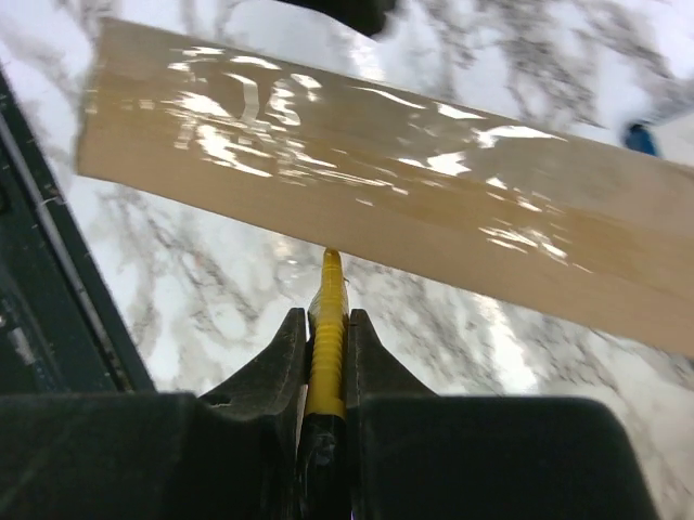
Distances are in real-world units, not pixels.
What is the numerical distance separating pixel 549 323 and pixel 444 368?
0.09 metres

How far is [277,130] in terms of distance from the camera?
15.0 cm

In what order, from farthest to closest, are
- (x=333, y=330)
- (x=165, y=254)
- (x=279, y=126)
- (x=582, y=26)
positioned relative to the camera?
(x=165, y=254)
(x=582, y=26)
(x=279, y=126)
(x=333, y=330)

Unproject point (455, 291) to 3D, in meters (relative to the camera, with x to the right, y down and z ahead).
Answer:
(0.082, 0.023, 0.331)

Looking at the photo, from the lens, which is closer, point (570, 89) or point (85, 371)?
point (570, 89)

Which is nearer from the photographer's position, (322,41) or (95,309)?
(322,41)

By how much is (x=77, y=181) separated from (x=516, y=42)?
0.38 m

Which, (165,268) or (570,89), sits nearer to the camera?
(570,89)

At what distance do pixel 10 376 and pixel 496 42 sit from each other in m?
0.51

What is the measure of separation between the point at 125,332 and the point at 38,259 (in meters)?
0.11

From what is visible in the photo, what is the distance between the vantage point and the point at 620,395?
1.057 feet

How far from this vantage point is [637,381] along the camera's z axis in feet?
1.05

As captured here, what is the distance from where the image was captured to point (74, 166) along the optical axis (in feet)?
1.22

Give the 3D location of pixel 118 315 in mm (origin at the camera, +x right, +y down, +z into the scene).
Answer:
(-208, 48, 381)

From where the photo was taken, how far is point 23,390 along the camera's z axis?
0.40 meters

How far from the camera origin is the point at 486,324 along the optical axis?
1.089ft

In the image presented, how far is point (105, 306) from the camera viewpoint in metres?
0.38

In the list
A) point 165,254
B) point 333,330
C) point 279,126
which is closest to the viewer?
point 333,330

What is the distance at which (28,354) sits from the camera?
0.39m

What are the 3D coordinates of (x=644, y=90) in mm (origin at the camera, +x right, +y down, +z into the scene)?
(210, -123, 300)

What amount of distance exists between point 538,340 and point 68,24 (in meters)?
0.47

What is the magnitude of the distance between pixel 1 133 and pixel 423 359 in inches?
16.63

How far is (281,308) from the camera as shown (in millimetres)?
356
